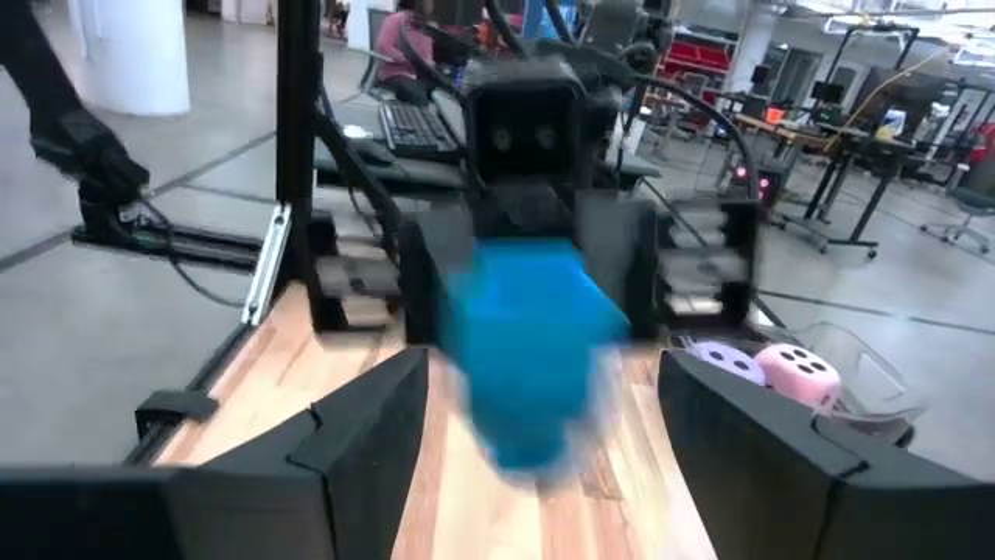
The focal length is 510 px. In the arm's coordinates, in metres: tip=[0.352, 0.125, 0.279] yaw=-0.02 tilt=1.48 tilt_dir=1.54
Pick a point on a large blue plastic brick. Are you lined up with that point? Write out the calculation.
Large blue plastic brick: pixel (540, 329)
Spot straight below the gripper: (546, 371)
Offset right in the image ~ -0.004 m
Offset up in the image ~ -0.002 m
Image right, in the arm's axes = (cos(yaw), sin(yaw)) = (cos(-0.02), sin(-0.02)) = (1.000, -0.020)
Image up, in the arm's axes = (-sin(yaw), cos(yaw)) = (0.020, 1.000)
Move = offset right * image right + offset up * image up = -0.004 * (1.000, -0.020) + (-0.002) * (0.020, 1.000) = (-0.004, -0.002) m
Target = tip + move = (0.352, 0.125) + (-0.004, -0.002) = (0.348, 0.123) m
Length of the move = sqrt((-0.004)**2 + (-0.002)**2) = 0.004 m
Lined up (within 0.02 m)? 0.004 < 0.02, so yes
